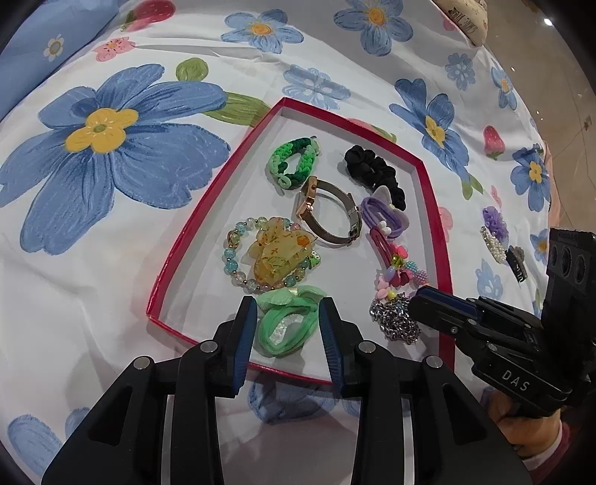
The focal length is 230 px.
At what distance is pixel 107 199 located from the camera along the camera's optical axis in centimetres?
13.3

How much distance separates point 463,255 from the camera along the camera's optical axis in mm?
247

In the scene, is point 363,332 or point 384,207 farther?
point 384,207

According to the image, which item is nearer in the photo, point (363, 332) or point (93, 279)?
point (93, 279)

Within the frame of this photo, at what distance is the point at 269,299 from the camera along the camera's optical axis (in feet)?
0.456

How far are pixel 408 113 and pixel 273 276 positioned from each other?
18.30 inches

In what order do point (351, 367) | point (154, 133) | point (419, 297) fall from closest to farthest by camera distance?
point (351, 367)
point (419, 297)
point (154, 133)

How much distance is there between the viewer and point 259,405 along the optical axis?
0.357ft

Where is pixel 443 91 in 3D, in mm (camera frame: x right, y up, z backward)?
(384, 376, -370)

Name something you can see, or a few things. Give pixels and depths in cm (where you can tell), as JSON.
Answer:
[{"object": "light green hair tie", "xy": [287, 324]}, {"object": "green braided band", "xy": [294, 164]}, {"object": "bead bracelet", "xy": [230, 265]}, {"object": "watch", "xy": [327, 213], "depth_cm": 20.1}, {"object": "shallow red-rimmed tray", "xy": [209, 208], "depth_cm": 15.4}, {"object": "black scrunchie", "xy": [371, 172], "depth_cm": 23.0}]

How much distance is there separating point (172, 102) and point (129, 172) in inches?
4.32

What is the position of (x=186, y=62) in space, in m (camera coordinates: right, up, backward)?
(-0.148, 0.266, -0.232)

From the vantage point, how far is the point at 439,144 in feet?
1.308

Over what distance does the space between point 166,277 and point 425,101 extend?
602mm

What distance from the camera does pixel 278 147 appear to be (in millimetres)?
219

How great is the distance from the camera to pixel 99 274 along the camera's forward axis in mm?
107

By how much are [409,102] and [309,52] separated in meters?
0.246

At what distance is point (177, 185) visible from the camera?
6.29 inches
